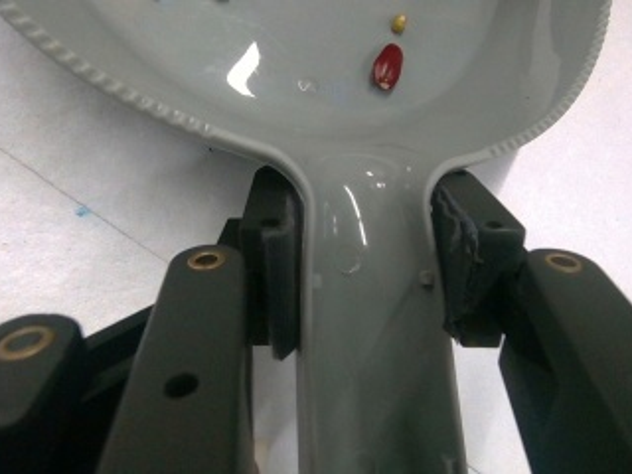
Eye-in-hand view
[INFO] direct distance the spot at pixel x=332, y=437–the yellow grain at x=397, y=22: 11 cm
[INFO] depth to the spot at pixel x=186, y=279: 7 cm
[INFO] the yellow grain at x=397, y=22 depth value: 12 cm
[INFO] estimated depth of the spot at pixel x=395, y=141: 11 cm
[INFO] estimated depth of the spot at pixel x=332, y=437: 7 cm
[INFO] straight-line distance the spot at pixel x=395, y=141 to the spot at pixel x=186, y=279: 6 cm
[INFO] the spot at pixel x=309, y=180 depth (from camera): 8 cm
